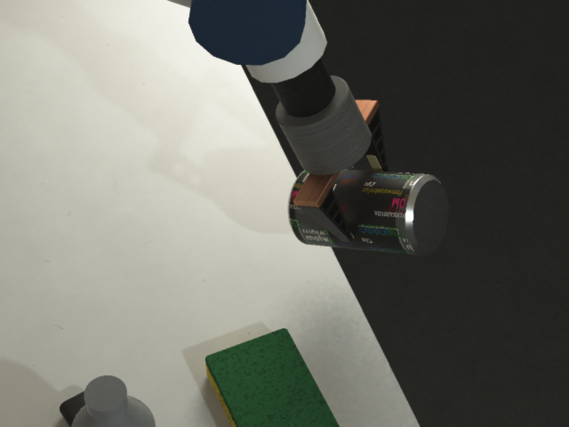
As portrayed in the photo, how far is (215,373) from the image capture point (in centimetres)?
113.6

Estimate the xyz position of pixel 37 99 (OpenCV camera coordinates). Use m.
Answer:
(-0.246, -0.114, 1.384)

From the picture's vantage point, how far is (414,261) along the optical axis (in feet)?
7.918

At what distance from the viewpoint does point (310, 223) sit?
115.5cm

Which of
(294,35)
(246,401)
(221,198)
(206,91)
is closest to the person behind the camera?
(294,35)

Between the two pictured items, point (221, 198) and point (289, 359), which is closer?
point (289, 359)

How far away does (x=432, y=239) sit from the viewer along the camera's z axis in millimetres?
1128

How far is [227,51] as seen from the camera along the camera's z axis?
1002 mm

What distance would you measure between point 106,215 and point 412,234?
32.1 centimetres

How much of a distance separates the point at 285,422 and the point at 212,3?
13.54 inches

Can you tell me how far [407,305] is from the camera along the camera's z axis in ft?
7.713

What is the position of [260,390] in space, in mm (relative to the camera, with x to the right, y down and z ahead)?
(-19, 143, 1124)

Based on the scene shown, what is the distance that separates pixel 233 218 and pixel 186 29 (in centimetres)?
26.5

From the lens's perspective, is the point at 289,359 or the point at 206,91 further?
the point at 206,91

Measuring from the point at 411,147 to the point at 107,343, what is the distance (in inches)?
58.01

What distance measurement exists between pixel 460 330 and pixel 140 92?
107.3 cm

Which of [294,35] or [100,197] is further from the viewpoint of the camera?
[100,197]

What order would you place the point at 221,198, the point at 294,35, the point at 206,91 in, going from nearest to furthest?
the point at 294,35, the point at 221,198, the point at 206,91

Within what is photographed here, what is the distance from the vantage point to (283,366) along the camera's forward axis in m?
1.138

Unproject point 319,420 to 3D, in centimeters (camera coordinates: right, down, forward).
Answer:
(2.8, 16.4, 110.4)

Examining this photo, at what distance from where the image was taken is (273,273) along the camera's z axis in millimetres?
1235

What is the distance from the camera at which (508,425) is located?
219.4 cm

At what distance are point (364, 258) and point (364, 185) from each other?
1.295 meters
